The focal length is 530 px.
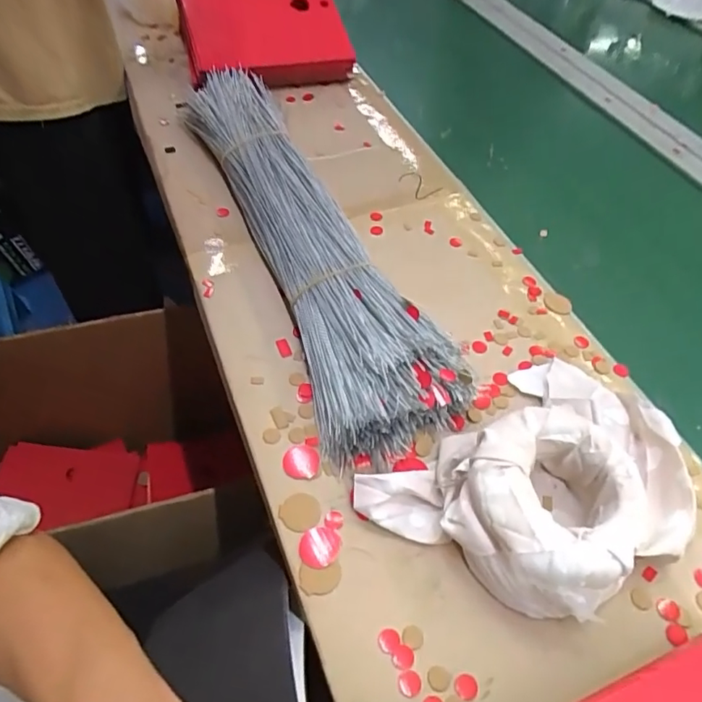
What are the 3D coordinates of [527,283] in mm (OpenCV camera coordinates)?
(181, -69, 541)

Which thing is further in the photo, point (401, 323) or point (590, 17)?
point (590, 17)

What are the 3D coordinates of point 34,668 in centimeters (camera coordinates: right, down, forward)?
(-15.8, 15.8, 26.3)

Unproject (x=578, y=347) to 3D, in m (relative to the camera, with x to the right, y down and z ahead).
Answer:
(0.213, -0.003, 0.493)

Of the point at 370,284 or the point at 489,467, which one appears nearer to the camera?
the point at 489,467

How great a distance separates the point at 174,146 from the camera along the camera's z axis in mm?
672

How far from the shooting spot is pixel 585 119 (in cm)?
81.9

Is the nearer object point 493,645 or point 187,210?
point 493,645

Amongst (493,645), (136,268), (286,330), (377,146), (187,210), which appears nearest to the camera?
(493,645)

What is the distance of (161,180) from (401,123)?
366 mm

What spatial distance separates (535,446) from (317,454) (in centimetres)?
16.4

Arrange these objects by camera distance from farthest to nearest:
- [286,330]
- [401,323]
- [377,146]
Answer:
[377,146], [286,330], [401,323]

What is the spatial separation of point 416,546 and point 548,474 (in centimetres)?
11.9

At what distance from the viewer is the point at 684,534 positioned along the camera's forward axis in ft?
1.176

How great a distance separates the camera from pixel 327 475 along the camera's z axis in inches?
16.09

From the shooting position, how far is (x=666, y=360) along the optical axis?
1.906 feet

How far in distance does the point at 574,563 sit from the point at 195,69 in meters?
0.749

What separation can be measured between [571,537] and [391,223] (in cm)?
38.7

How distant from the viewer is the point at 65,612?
0.935 feet

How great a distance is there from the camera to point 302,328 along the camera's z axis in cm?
46.7

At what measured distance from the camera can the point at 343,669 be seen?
1.090 ft

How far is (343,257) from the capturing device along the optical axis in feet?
1.572

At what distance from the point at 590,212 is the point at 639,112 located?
0.181 meters
